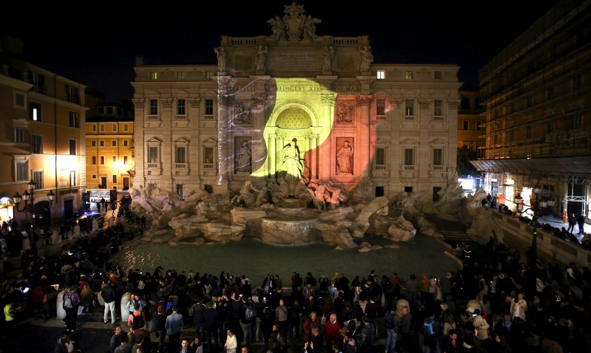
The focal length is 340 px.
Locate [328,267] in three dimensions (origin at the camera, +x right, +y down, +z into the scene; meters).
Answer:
(1.49, 4.15, 15.70)

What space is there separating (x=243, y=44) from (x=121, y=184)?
75.4ft

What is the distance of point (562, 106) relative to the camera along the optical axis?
22125 mm

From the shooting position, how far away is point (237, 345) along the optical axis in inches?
341

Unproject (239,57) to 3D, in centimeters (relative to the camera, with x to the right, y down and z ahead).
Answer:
(-459, -967, 2795)

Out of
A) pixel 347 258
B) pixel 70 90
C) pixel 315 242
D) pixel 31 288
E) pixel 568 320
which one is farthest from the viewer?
pixel 70 90

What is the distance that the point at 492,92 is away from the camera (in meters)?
32.1

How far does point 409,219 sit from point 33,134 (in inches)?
1028

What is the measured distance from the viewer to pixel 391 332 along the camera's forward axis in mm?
7949

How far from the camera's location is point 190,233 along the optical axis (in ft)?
67.6

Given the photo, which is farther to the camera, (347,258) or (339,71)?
(339,71)

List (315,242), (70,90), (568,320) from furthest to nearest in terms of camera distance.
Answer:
(70,90) → (315,242) → (568,320)

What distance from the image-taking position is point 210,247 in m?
18.9

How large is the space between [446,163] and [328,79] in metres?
11.9

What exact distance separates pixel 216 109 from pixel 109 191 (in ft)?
38.6

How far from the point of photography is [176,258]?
16969mm

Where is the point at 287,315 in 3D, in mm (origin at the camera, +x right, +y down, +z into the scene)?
(-198, 3396, 8422)

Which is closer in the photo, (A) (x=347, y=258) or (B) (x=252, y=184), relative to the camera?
(A) (x=347, y=258)

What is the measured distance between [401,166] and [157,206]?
1978cm

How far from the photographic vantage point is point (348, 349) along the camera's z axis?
20.3 feet

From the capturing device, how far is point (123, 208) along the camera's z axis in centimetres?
2489

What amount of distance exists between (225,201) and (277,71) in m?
11.8
